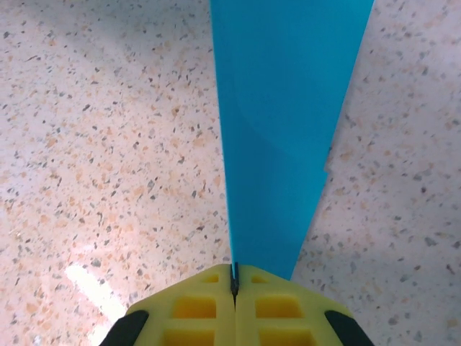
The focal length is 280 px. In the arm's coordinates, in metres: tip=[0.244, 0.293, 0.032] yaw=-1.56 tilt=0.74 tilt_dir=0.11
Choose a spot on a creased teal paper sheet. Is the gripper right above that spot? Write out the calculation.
Creased teal paper sheet: at (285, 54)
Where the gripper would land: (240, 275)
Offset right in the picture ≈ 0.024 m
Offset up in the picture ≈ 0.104 m
Picture right, in the arm's axes = (cos(yaw), sin(yaw)) = (cos(-1.56), sin(-1.56)) = (0.011, -1.000)
Picture up, in the arm's axes = (-sin(yaw), cos(yaw)) = (1.000, 0.011)
Move = offset right * picture right + offset up * picture up = 0.024 * (0.011, -1.000) + 0.104 * (1.000, 0.011) = (0.104, -0.023) m
Goal = tip + move = (0.244, 0.293) + (0.104, -0.023) = (0.348, 0.270) m
Distance to move = sqrt(0.104^2 + (-0.023)^2) = 0.107 m
Lined up (within 0.02 m)? 0.107 >= 0.02, so no
